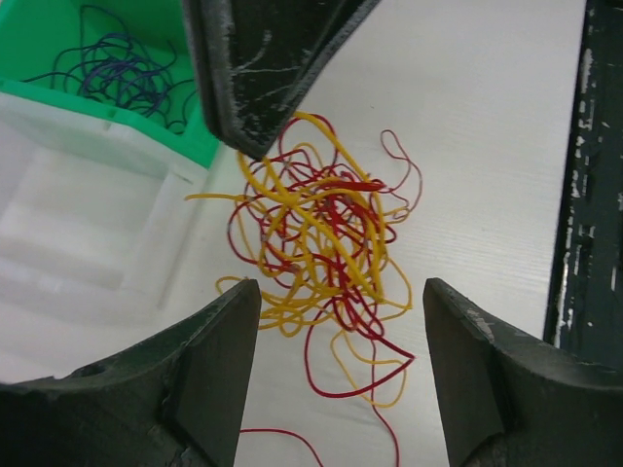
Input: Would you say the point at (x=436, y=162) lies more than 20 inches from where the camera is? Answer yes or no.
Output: No.
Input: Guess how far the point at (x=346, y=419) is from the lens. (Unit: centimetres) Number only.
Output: 31.0
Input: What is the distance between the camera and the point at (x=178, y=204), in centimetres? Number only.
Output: 33.1
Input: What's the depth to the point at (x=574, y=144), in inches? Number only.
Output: 13.6
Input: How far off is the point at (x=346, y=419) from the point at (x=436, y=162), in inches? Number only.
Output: 8.6
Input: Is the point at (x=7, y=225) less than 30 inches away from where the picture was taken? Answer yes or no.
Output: Yes.
